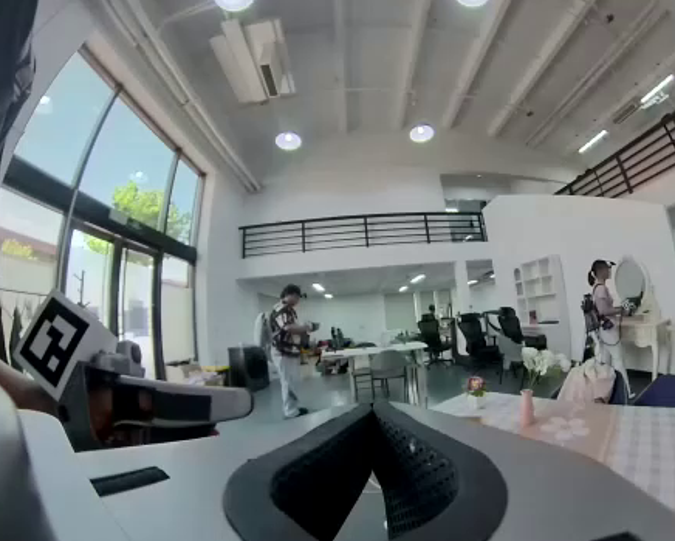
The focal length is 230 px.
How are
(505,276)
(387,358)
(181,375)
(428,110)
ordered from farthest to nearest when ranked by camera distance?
(428,110), (505,276), (181,375), (387,358)

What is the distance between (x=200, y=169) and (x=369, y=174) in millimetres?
3922

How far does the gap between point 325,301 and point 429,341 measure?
3.546 meters

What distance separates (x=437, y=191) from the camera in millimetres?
5513

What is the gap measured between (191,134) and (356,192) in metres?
3.782

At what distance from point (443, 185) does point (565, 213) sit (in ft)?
12.909

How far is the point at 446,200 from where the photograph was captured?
21.017ft

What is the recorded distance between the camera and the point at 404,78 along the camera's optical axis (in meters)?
4.088

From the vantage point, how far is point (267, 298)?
6.655 meters

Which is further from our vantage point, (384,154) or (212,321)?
(384,154)

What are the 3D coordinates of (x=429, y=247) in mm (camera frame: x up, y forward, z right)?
(562, 5142, 2119)

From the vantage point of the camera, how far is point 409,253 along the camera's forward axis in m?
5.133

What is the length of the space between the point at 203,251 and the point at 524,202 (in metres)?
6.317

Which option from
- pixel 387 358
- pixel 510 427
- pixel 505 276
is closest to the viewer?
pixel 510 427

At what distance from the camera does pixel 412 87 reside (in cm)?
450.8

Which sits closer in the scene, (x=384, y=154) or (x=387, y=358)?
(x=387, y=358)

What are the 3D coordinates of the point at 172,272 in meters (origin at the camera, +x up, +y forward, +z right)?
(0.012, 3.932, -3.031)

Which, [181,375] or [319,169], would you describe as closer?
[181,375]

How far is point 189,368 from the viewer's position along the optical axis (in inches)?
128.75

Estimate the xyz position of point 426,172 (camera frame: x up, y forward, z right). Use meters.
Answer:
(2.577, 5.599, 2.249)

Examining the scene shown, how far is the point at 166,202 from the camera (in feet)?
12.269

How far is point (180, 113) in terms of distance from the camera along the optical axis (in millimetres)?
3563

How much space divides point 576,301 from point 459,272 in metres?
2.653
